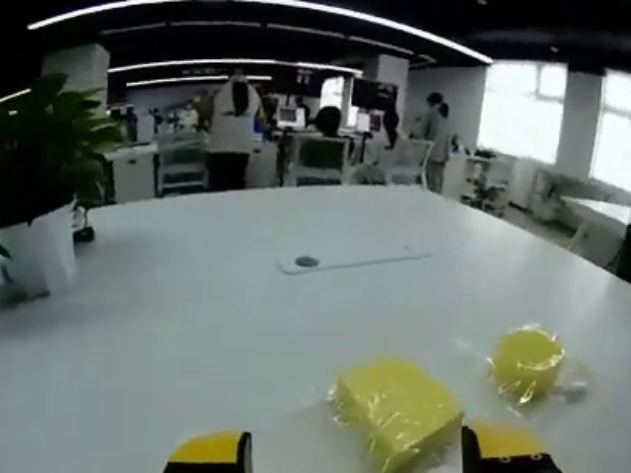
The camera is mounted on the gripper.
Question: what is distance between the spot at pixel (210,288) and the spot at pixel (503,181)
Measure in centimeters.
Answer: Approximately 492.8 cm.

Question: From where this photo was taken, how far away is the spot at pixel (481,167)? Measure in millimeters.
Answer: Approximately 4290 mm.

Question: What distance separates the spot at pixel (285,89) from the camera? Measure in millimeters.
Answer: Approximately 3282 mm.

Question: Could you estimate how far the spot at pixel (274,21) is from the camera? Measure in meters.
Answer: Approximately 4.582 m.

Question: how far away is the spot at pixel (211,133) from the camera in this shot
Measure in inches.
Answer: Approximately 100.6 in.

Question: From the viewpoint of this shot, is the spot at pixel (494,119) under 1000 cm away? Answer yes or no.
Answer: Yes.

